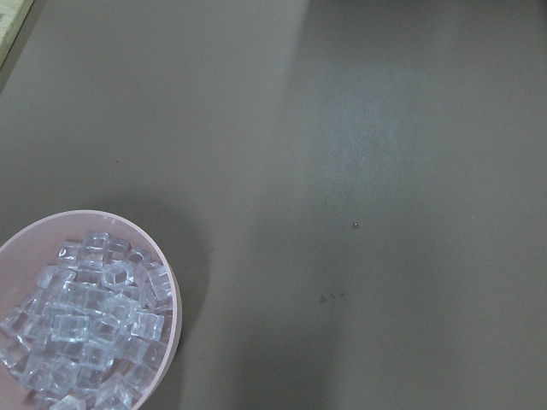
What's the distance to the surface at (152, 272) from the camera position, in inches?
About 15.1 in
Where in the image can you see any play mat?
I'd need a view that shows the play mat, and this one doesn't.
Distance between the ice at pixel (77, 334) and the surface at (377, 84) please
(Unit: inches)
About 16.9 in
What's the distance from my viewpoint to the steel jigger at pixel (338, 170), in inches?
I can't see the steel jigger here.
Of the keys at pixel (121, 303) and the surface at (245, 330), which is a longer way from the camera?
I can't spot any keys.
